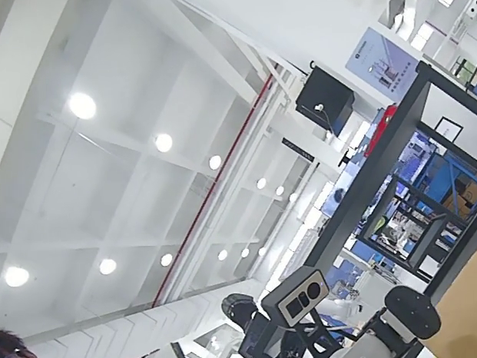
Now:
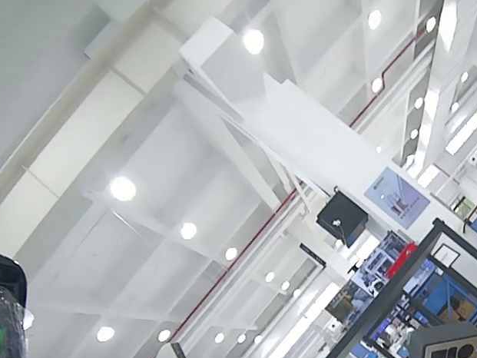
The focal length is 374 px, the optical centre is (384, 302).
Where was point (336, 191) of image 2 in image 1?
[313, 67]
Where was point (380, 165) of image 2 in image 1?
[361, 26]
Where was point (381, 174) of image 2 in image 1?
[362, 37]
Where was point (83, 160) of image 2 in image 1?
[27, 78]
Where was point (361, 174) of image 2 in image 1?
[340, 42]
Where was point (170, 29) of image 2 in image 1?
out of view
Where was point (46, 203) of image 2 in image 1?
[4, 134]
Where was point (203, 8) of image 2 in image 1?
out of view
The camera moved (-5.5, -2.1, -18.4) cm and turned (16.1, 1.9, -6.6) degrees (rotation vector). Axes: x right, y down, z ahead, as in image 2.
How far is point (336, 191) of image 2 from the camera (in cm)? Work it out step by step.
Match in image 1: (313, 67)
Lens distortion: too large to triangulate
Depth ≈ 421.8 cm
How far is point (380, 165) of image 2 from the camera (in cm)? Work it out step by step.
Match in image 1: (361, 26)
Lens distortion: too large to triangulate
Depth ≈ 402.0 cm
